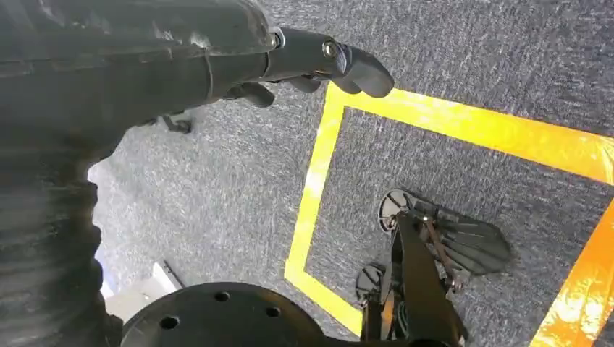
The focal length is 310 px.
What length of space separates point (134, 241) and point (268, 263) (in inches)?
32.10

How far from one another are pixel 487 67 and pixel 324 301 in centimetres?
57.0

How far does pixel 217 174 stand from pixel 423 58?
635mm

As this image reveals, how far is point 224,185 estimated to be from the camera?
89.3 cm

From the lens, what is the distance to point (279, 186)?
0.760m

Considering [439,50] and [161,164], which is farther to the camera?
[161,164]

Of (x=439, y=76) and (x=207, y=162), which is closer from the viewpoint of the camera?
(x=439, y=76)

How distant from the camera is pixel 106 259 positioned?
5.063 ft

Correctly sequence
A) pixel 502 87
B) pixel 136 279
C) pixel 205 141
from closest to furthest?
pixel 502 87 → pixel 205 141 → pixel 136 279

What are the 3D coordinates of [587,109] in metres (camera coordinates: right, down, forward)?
(0.362, -0.085, 0.402)

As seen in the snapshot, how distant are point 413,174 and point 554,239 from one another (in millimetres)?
222

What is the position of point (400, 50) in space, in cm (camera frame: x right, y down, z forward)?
(15.5, -21.8, 54.4)

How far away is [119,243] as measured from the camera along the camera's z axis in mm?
1414

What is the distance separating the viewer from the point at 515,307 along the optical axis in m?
0.474

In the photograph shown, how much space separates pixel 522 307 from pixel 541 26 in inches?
16.17

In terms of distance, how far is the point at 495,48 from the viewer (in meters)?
0.456

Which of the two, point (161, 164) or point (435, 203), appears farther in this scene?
point (161, 164)

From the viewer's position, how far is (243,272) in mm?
882

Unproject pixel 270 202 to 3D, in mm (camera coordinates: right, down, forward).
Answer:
(-104, 70, 785)

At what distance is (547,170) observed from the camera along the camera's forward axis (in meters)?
0.432

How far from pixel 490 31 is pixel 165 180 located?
1.040m

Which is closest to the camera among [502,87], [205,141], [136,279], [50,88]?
[50,88]

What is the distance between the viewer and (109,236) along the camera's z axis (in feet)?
4.894
